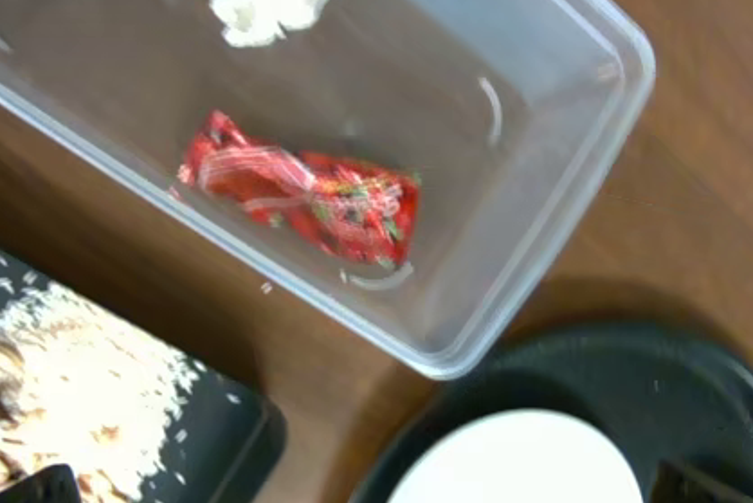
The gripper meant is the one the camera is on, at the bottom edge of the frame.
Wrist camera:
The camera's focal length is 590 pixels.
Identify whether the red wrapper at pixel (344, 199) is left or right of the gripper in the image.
Left

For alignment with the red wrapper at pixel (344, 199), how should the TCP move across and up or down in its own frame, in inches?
Left 0.6in, down 1.2in

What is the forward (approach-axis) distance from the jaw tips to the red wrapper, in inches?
Approximately 9.9in

